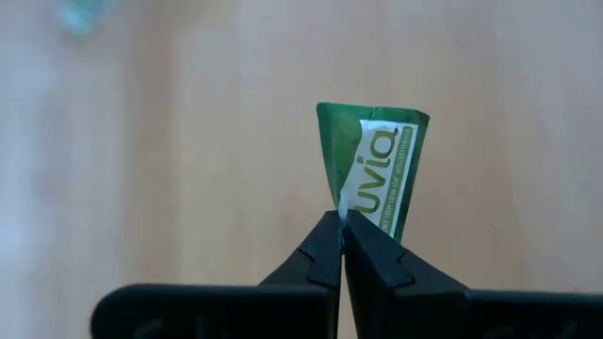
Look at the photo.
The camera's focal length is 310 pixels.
<question>Say which is nearer to the lens: the packet located at x=372, y=169 or pixel x=108, y=82. Tell me briefly.</question>
<answer>That's the packet located at x=372, y=169.</answer>
<question>Distance between the packet located at x=372, y=169 and pixel x=501, y=272 please
Answer in mm. Tell me briefly.</question>
<answer>Approximately 91 millimetres.</answer>
<question>Check which of pixel x=501, y=272 and pixel x=177, y=170 is farther from the camera. Tell me briefly.</question>
<answer>I think pixel x=177, y=170.</answer>
